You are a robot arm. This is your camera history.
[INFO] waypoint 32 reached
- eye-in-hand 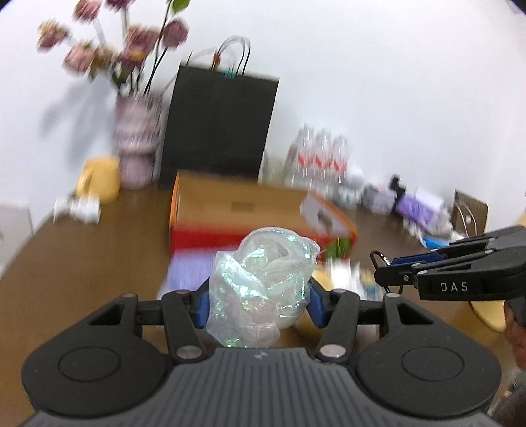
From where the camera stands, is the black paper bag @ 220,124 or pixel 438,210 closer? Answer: The black paper bag @ 220,124 is closer to the camera.
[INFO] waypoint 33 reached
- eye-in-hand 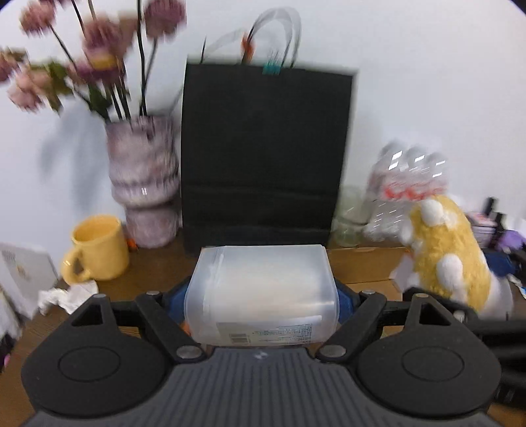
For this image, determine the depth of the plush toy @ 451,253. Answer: Maybe 0.122 metres.
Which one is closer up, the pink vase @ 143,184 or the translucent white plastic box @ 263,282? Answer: The translucent white plastic box is nearer the lens.
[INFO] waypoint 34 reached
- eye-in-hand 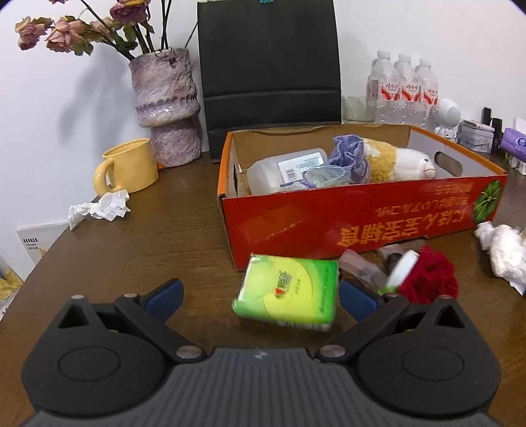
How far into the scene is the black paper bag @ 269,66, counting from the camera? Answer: About 0.380 metres from the camera.
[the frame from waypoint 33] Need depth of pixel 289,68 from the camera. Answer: 0.309 metres.
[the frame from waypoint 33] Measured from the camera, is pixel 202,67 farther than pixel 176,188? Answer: no
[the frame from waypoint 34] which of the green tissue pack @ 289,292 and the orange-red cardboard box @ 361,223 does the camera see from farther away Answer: The orange-red cardboard box.
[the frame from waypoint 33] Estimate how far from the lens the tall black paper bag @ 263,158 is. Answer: Maybe 0.364 metres.
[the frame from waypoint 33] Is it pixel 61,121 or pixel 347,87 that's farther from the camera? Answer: Pixel 61,121 is further away.
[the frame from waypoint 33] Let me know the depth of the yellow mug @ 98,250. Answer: 0.321 metres.
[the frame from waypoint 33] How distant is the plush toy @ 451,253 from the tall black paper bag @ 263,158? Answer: Roughly 0.293 metres.
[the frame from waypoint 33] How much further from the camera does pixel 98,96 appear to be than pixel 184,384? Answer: 0.245 metres, approximately.
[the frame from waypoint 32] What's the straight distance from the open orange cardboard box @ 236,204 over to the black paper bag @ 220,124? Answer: That's roughly 0.205 metres.
